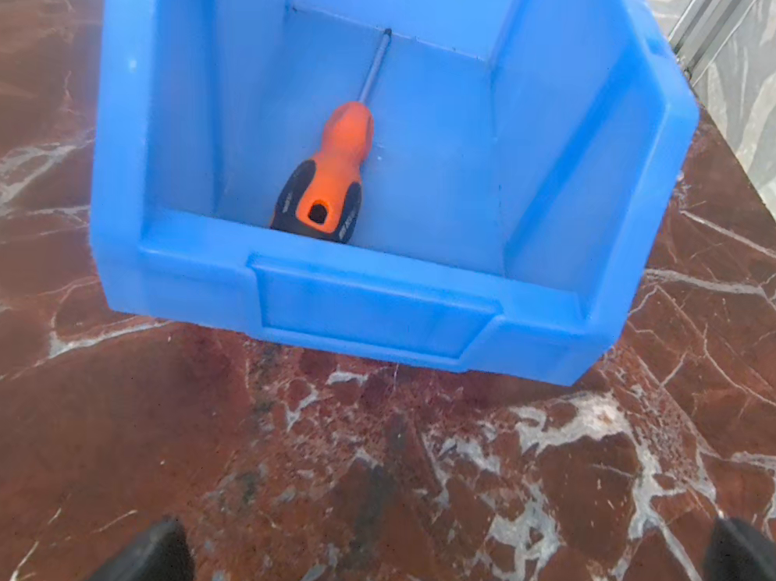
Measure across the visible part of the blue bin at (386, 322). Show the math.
True span ≈ 15.2 cm
Opposite edges: (105, 17), (692, 134)
Apparent span = √((692 − 105)² + (134 − 17)²) = 599 px
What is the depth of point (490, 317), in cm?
16.2
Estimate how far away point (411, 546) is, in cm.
16.6
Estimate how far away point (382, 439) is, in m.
0.183
